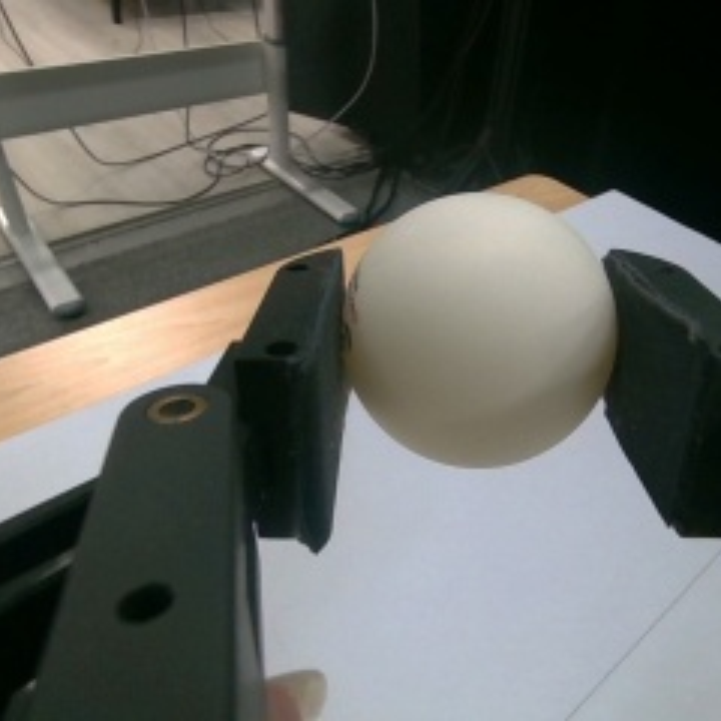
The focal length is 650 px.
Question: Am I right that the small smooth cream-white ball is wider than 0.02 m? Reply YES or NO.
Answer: YES

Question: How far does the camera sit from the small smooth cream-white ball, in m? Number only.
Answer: 0.100

